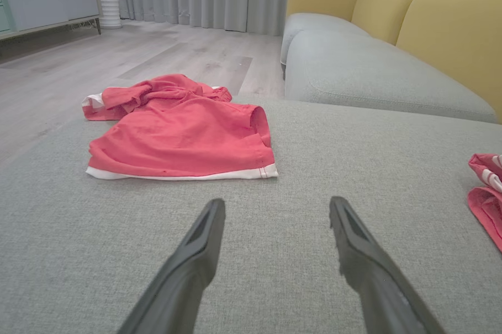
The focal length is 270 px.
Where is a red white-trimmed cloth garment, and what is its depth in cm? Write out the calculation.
Pixel: (185, 136)
Endpoints: (110, 129), (267, 125)
Span in pixels = sqrt((267 - 110)^2 + (129 - 125)^2) = 157 px
Actual span: about 17.6 cm
Depth = focal length * actual span / span in pixels = 270 * 17.6 / 157 = 30.3 cm
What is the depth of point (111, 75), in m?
1.616
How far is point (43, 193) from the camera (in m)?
0.241
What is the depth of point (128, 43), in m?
2.353
